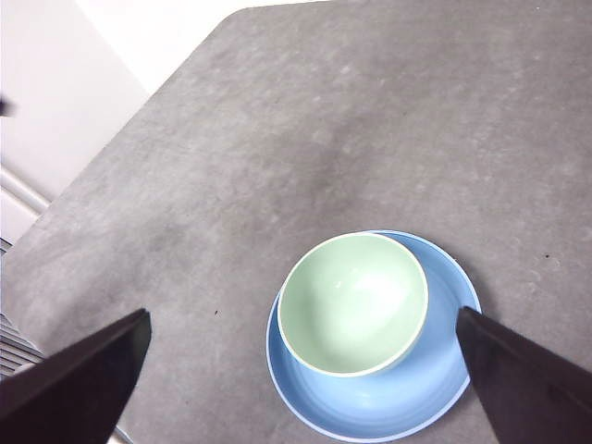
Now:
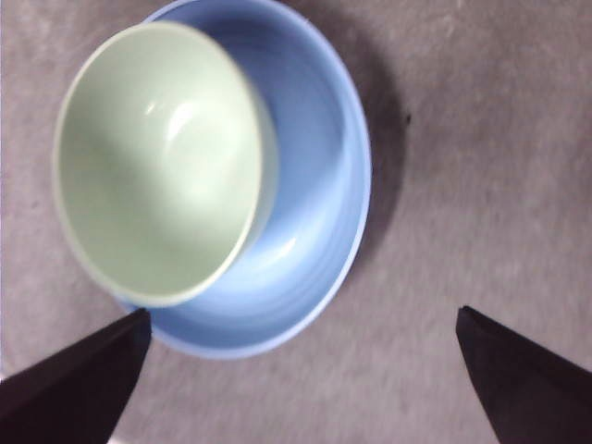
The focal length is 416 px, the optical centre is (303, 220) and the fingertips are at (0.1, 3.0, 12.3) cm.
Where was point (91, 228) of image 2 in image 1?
[287, 325]
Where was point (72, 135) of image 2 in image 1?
[298, 272]
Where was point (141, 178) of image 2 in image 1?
[315, 311]
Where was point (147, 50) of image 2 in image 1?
[360, 245]
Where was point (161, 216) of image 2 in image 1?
[321, 337]
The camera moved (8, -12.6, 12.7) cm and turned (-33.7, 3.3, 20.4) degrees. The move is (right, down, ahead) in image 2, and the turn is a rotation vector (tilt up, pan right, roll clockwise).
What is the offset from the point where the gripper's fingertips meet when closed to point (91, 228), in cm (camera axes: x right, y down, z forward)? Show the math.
Match in image 1: (287, 325)
Lens distortion: small
Corrected for the turn = (287, 325) rotated by (33.7, -3.3, -20.4) degrees = (256, 81)
Shift in x = 256 - 91 = 165 px
Pixels from centre = 256 - 303 = -47 px
Depth = (focal length * move right - pixels from centre * move ahead) / shift = (416 * 8 - (-47) * 12.7) / 165 = (3328 - (-596.9)) / 165 = 3924.9 / 165 = 23.8 cm
Right of the camera = (x - centre x) * depth / focal length = (91 - 303) * 23.8 / 416 = -12.1 cm
Down from the camera = (y - centre y) * depth / focal length = (228 - 220) * 23.8 / 416 = 0.5 cm
From the fingertips = (right, down, depth) - fingertips = (-12.1, 0.5, 23.8) - (0.1, 3.0, 12.3) = (-12.2, -2.5, 11.5) cm
Is that point where the fingertips would close? no
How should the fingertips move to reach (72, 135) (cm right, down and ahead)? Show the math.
Match in image 1: (298, 272)
Lens distortion: small
Corrected for the turn = (298, 272) rotated by (33.7, -3.3, -20.4) degrees = (245, 21)
Shift in x = 245 - 72 = 173 px
Pixels from centre = 245 - 303 = -58 px
Depth = (focal length * move right - pixels from centre * move ahead) / shift = (416 * 8 - (-58) * 12.7) / 173 = (3328 - (-736.6)) / 173 = 4064.6 / 173 = 23.5 cm
Right of the camera = (x - centre x) * depth / focal length = (72 - 303) * 23.5 / 416 = -13.0 cm
Down from the camera = (y - centre y) * depth / focal length = (135 - 220) * 23.5 / 416 = -4.8 cm
From the fingertips = (right, down, depth) - fingertips = (-13.0, -4.8, 23.5) - (0.1, 3.0, 12.3) = (-13.1, -7.8, 11.2) cm
Is that point where the fingertips would close? no
